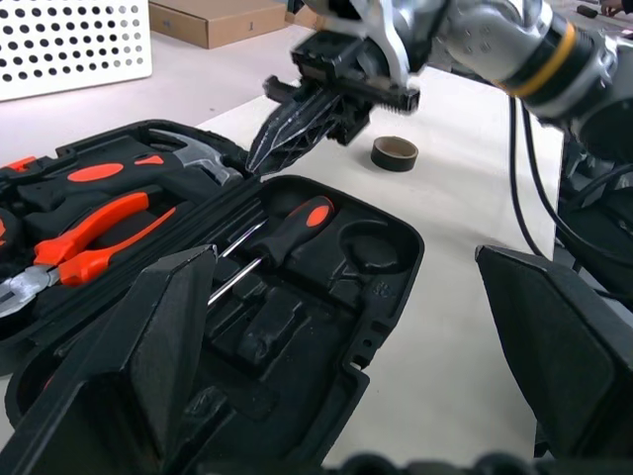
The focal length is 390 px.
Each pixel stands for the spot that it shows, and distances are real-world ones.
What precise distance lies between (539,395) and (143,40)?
550 mm

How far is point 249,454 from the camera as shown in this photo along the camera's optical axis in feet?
0.54

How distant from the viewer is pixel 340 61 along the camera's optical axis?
215 mm

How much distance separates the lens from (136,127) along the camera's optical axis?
1.026 feet

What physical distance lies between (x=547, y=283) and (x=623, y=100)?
0.25 m

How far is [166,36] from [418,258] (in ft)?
1.95

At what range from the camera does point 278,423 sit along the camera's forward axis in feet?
0.57

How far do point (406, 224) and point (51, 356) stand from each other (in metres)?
0.22

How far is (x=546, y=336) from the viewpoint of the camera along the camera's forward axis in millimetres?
73

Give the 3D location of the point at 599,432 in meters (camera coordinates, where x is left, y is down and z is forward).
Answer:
(-0.046, 0.031, 0.062)

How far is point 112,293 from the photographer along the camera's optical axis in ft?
0.64

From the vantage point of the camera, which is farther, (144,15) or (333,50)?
(144,15)

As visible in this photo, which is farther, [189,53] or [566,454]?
[189,53]

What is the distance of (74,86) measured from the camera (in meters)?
0.44

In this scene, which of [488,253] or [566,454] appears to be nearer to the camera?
[566,454]

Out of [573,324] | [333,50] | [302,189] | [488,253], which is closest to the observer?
[573,324]

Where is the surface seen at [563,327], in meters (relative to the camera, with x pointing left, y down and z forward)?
(-0.044, 0.016, 0.069)

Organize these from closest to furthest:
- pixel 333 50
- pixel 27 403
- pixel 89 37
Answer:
pixel 27 403 → pixel 333 50 → pixel 89 37

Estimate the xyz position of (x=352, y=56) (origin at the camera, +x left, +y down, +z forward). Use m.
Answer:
(-0.020, -0.102, 0.218)

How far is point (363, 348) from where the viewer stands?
19.8 centimetres

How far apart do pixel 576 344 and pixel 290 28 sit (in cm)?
80.7

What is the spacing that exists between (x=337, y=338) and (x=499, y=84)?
0.22 m

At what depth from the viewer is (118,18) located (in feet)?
1.46
